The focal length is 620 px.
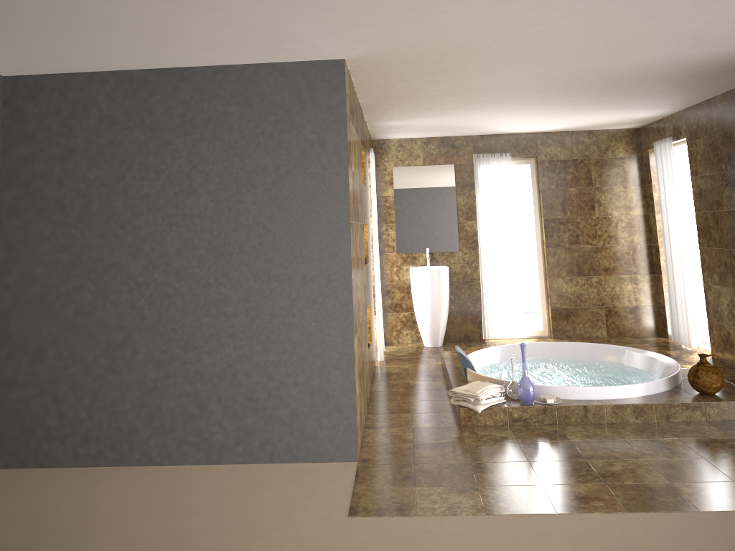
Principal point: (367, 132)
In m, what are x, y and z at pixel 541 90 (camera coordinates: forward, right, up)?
(5.34, 1.50, 0.36)

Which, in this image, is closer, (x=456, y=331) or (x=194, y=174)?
(x=194, y=174)

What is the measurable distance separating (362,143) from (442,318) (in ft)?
8.86

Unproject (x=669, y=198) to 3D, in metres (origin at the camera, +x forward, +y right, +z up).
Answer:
(6.86, 3.34, -0.72)

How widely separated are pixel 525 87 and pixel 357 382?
8.90 ft

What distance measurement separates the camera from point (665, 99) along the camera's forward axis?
19.5 ft

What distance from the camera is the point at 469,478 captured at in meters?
3.42

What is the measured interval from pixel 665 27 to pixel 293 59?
2.30 metres

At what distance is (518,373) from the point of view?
5399 millimetres

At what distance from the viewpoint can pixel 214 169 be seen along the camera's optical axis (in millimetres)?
4044

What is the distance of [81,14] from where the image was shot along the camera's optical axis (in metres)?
3.12

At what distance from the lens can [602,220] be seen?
7.58m

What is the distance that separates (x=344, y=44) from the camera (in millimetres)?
3797

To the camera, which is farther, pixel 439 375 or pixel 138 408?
pixel 439 375

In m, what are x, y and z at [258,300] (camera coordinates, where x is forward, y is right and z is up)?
(3.90, -0.69, -1.06)

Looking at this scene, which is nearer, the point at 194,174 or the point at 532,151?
the point at 194,174

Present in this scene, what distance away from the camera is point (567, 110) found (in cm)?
635

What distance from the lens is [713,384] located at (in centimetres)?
435

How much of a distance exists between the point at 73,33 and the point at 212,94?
971 mm

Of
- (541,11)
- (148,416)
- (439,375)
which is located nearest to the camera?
(541,11)

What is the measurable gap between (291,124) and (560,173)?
15.3 feet

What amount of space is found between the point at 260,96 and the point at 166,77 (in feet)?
2.15

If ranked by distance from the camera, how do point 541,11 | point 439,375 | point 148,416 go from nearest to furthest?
point 541,11
point 148,416
point 439,375
